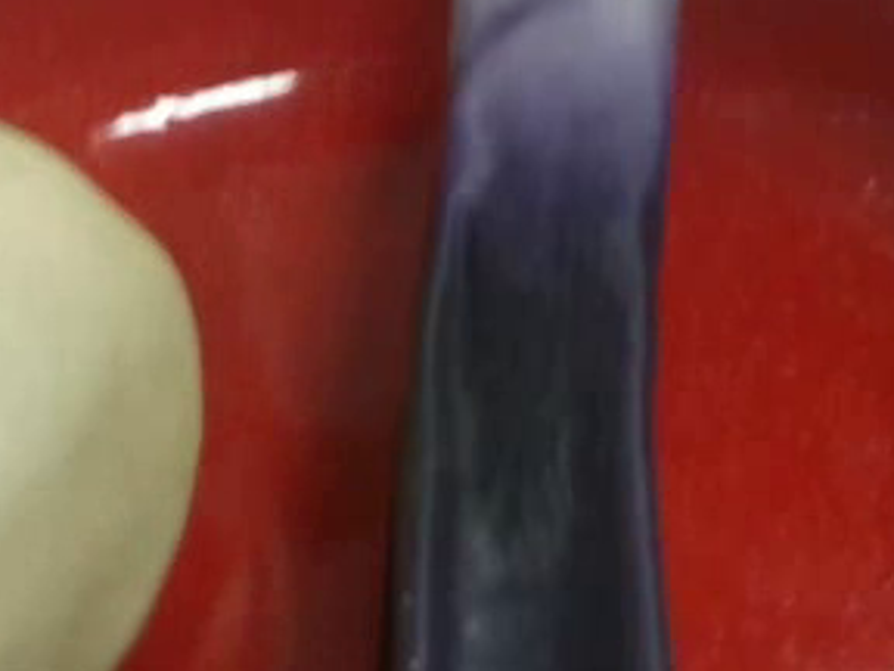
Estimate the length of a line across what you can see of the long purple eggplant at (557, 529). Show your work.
Real span ≈ 2.7 cm
Edge pixels: (397, 536), (661, 526)
Apparent span = √((661 − 397)² + (536 − 526)²) = 264 px
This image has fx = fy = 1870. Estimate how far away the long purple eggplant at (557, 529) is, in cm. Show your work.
Distance = focal length × real span ÷ apparent span = 1870 × 2.7 ÷ 264 = 19.1 cm
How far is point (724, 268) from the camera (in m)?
0.266
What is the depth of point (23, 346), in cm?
20.6
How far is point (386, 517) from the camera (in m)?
0.258
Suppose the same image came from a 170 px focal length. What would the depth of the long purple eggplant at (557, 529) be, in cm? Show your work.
Distance = focal length × real span ÷ apparent span = 170 × 2.7 ÷ 264 = 1.7 cm
